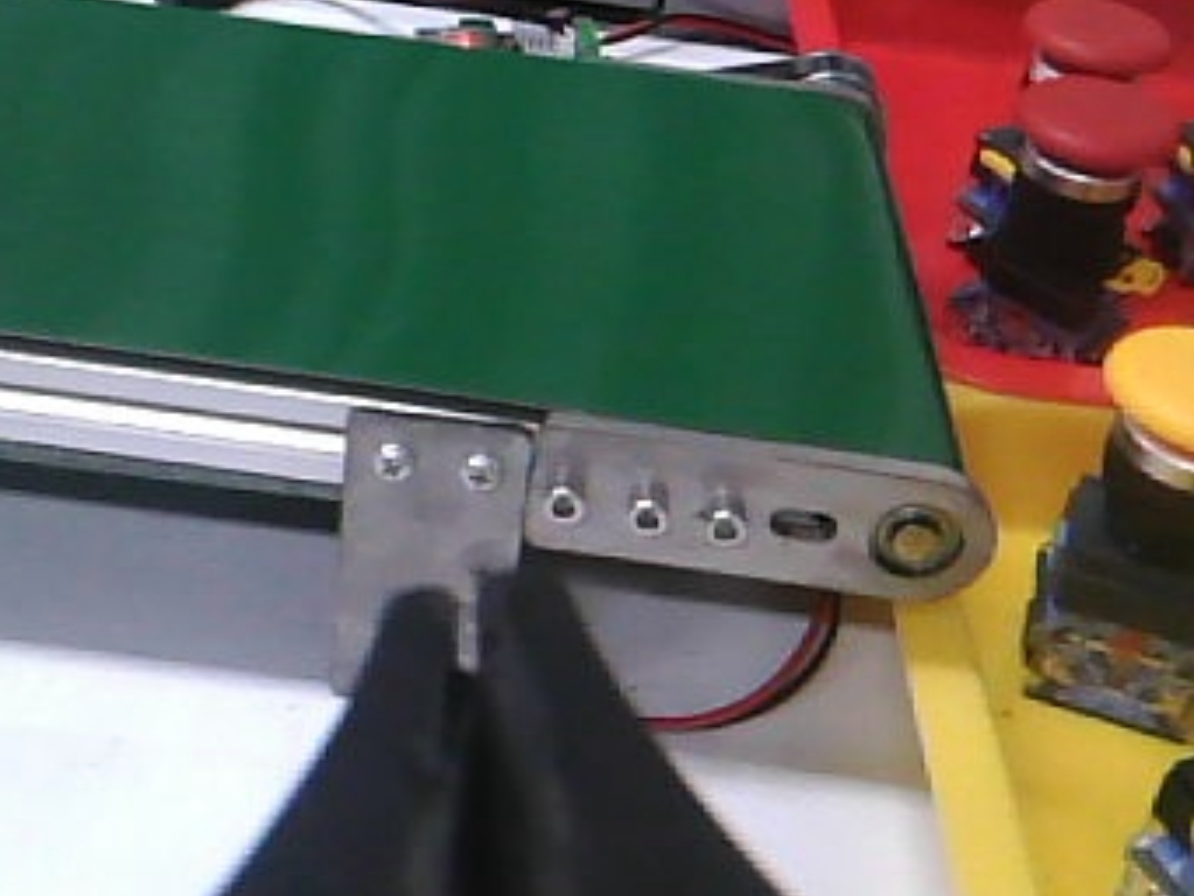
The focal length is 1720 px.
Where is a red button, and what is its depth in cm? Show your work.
Pixel: (1094, 127)
Endpoints: (1024, 127), (1174, 127)
Size in pixels = 1174 - 1024 = 150 px
Actual size: about 3.5 cm
Distance from the camera = focal length * actual size / size in pixels = 1720 * 3.5 / 150 = 40.1 cm
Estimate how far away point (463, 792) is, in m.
0.09
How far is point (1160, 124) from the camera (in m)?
0.41
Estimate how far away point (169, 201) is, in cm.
35.1
